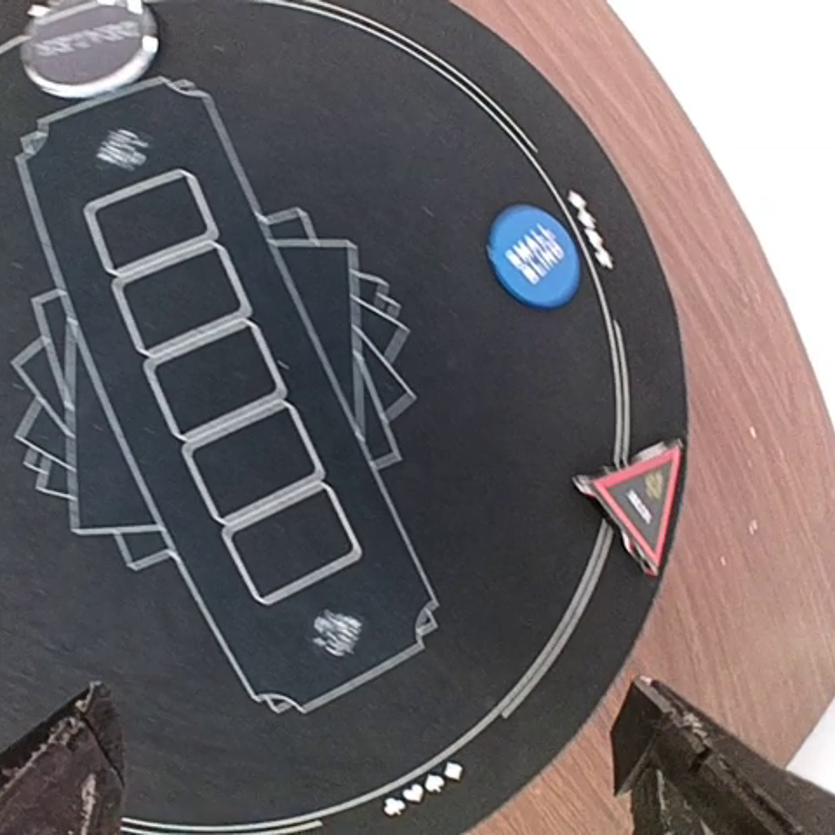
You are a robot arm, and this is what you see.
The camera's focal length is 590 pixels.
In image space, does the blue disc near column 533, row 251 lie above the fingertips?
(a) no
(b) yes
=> b
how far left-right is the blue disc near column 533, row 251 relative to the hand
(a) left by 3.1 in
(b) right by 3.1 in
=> b
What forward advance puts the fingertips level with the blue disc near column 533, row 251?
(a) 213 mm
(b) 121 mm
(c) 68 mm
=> a
